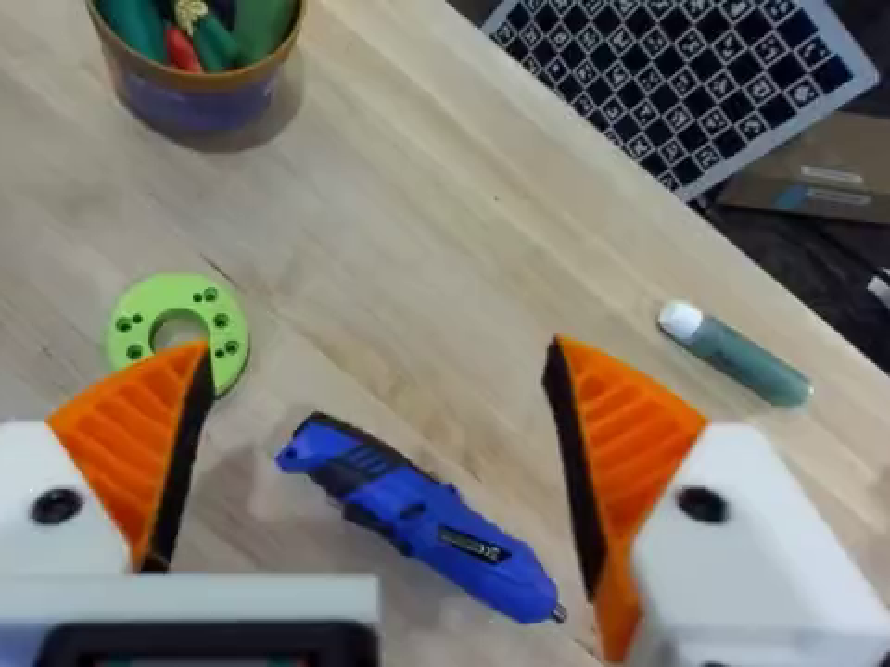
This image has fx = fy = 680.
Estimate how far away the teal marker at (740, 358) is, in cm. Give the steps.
Physical span ≈ 13.7 cm
Endpoints: (660, 308), (805, 399)
Apparent span = √((805 − 660)² + (399 − 308)²) = 171 px
Depth = focal length × physical span / apparent span = 680 × 13.7 / 171 = 54.5 cm
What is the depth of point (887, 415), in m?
0.60
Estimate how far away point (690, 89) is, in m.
1.45
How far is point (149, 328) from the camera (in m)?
0.43
